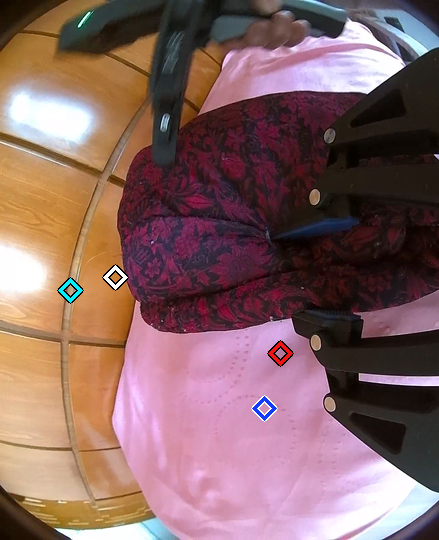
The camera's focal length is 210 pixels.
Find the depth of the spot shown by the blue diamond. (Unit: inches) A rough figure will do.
7

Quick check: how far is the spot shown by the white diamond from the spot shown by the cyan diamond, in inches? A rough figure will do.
5

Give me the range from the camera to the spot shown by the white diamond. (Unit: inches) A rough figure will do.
18

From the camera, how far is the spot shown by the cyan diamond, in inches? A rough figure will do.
14

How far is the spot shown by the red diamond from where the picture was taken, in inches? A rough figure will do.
7

